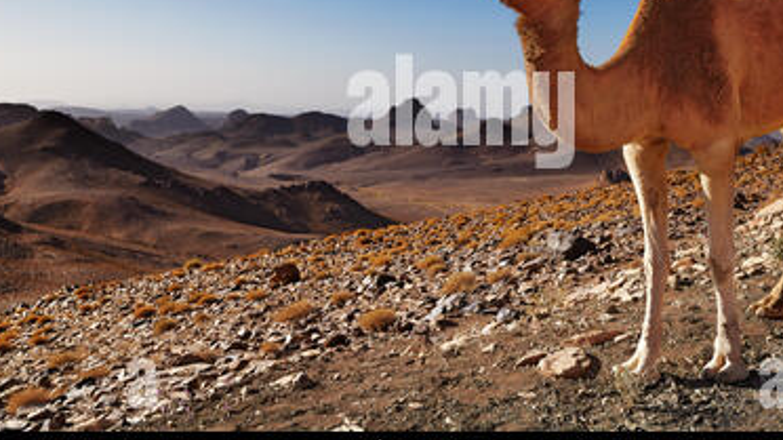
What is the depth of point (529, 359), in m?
5.121
